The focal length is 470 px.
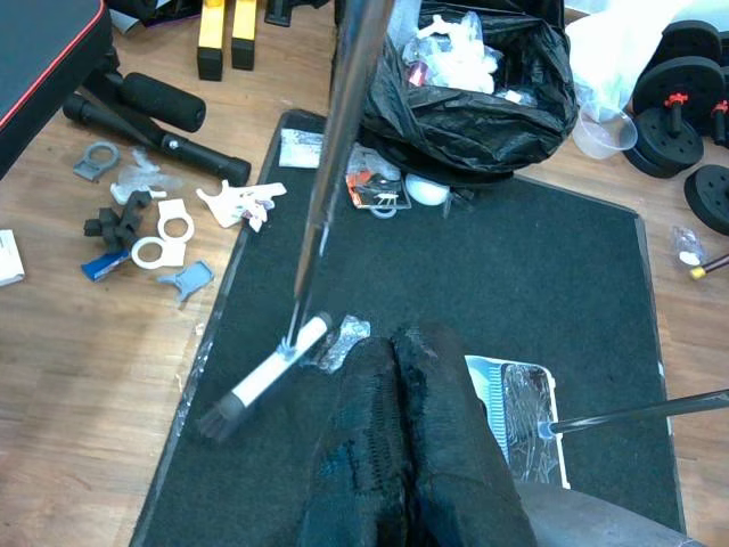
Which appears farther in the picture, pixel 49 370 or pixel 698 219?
pixel 698 219

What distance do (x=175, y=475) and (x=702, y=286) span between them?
112.2cm

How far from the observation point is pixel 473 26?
874mm

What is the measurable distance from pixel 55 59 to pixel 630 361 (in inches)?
39.26

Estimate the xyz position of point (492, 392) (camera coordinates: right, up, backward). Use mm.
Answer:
(214, -204, -774)

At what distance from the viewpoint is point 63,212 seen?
0.784 meters

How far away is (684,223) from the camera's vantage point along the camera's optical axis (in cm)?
110.1

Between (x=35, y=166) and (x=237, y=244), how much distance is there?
1.226 ft

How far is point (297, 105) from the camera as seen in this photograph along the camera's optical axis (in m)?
0.995

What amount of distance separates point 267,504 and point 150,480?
0.542 ft

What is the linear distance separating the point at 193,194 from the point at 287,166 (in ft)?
0.612

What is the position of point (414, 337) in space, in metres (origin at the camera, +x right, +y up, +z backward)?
(0.009, -0.012, -0.085)

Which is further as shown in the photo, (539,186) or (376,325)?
(539,186)

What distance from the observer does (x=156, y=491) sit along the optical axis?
0.639m

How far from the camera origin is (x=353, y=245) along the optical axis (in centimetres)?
87.0

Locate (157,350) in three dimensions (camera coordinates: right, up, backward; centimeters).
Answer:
(-32.4, -12.4, -72.2)

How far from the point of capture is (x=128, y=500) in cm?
63.0

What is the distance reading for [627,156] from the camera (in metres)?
1.152

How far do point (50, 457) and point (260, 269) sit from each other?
0.399 meters

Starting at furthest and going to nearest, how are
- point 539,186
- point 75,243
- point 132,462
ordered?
point 539,186 → point 75,243 → point 132,462

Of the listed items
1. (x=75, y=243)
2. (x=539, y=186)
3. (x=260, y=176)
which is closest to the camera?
(x=75, y=243)

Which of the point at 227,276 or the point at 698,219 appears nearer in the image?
the point at 227,276

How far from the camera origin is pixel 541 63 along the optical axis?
0.900m
